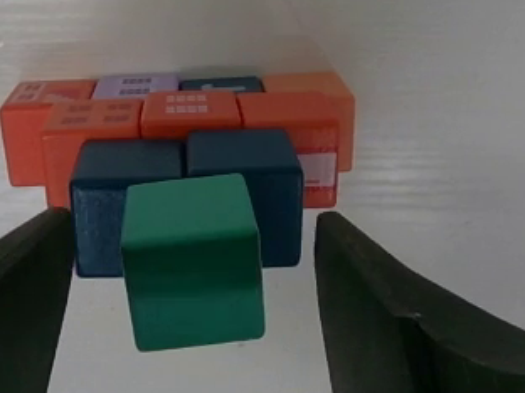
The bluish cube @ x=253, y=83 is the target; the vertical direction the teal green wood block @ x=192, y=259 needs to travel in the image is up.
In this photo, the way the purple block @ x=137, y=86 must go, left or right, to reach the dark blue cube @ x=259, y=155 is right.
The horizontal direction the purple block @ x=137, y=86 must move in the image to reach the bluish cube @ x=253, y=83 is right.
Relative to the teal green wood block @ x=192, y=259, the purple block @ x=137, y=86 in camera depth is farther.
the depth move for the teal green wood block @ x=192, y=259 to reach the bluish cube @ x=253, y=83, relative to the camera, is farther
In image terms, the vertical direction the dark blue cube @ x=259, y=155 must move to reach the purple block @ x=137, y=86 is up.
